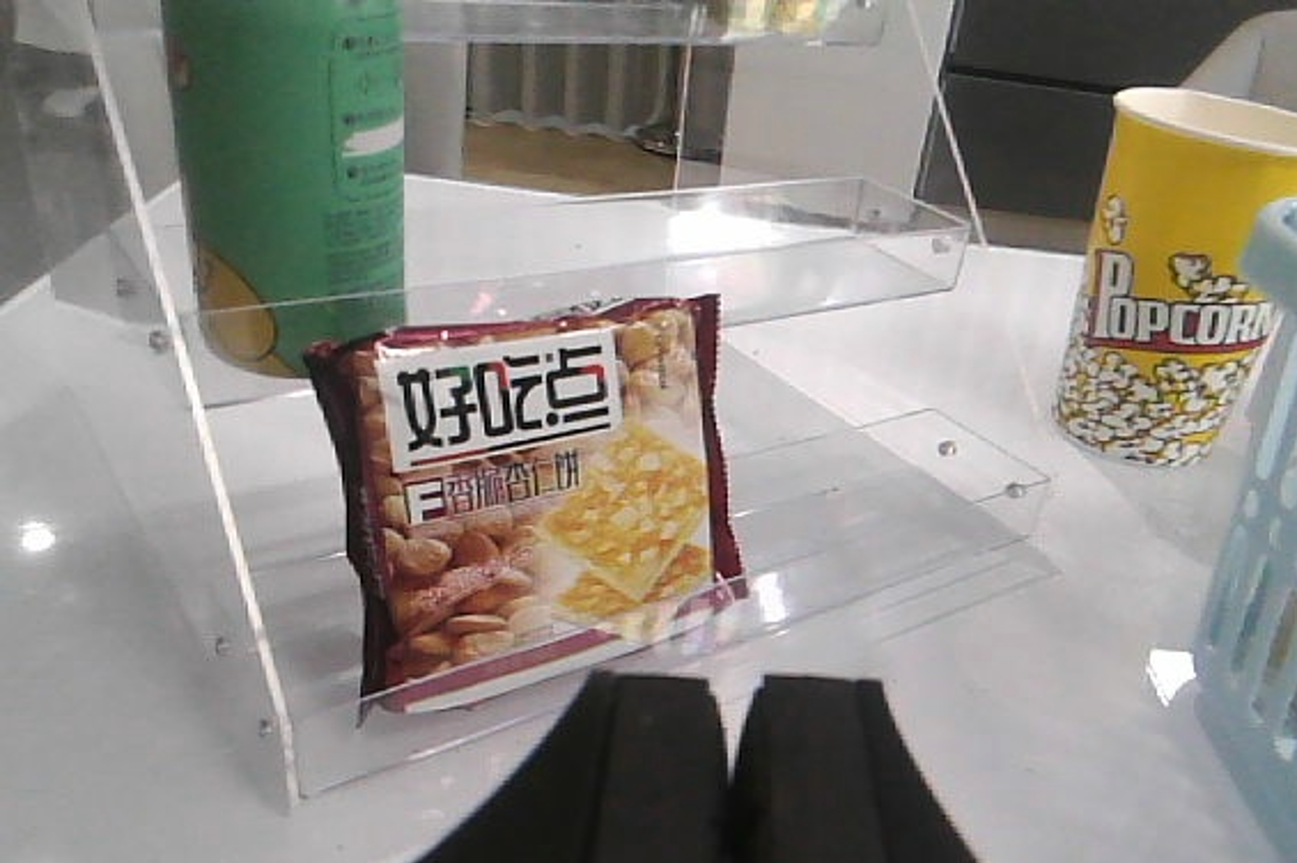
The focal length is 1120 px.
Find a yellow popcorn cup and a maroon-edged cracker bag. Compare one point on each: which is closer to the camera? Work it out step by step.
Yellow popcorn cup: at (1199, 274), depth ≈ 55.0 cm
Maroon-edged cracker bag: at (540, 512), depth ≈ 36.9 cm
Comparison: 36.9 < 55.0
Closer: maroon-edged cracker bag
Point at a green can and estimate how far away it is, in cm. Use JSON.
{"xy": [290, 168], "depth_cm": 33.1}
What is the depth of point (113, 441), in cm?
50.6
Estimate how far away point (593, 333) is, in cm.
37.0
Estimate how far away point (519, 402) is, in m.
0.357
